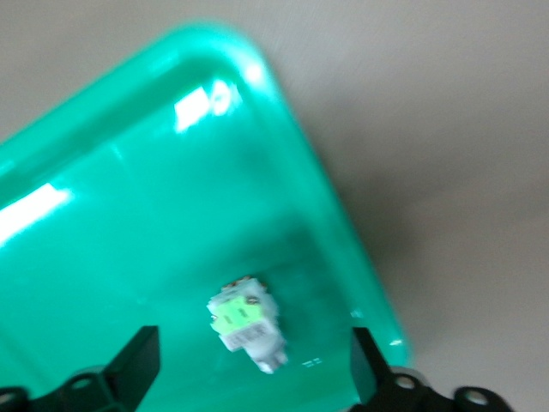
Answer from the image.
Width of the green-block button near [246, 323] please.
4.3 centimeters
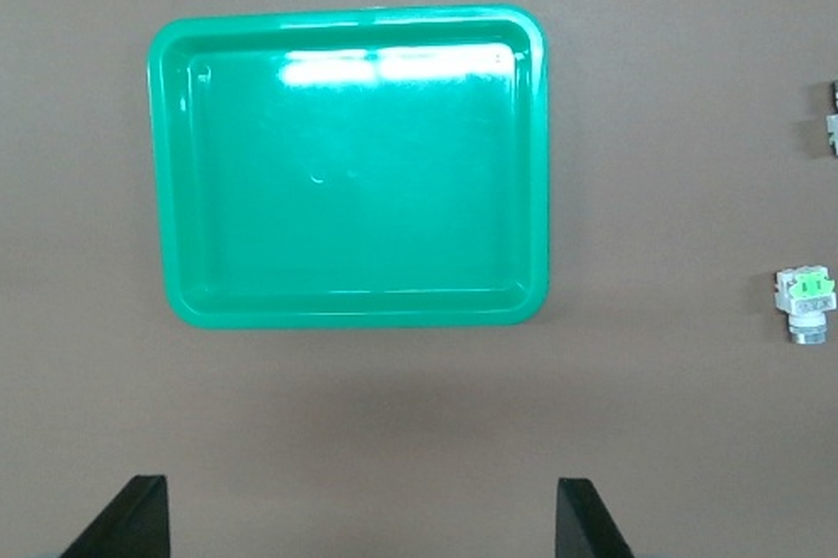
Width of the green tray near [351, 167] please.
33.1 centimeters
